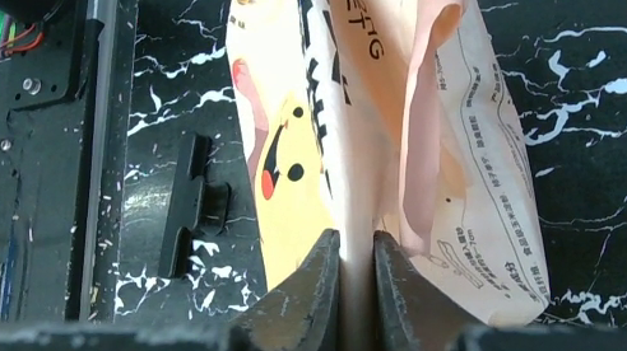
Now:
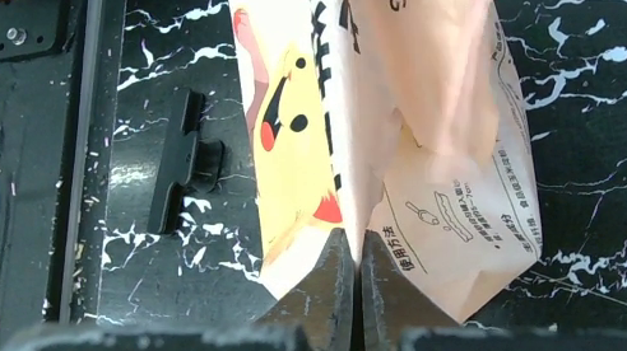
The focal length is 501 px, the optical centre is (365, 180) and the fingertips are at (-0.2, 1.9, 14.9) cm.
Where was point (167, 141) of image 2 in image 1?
[175, 185]
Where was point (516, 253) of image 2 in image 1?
[524, 301]
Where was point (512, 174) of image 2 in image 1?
[515, 220]
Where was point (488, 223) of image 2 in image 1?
[493, 273]
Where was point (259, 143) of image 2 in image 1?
[260, 190]
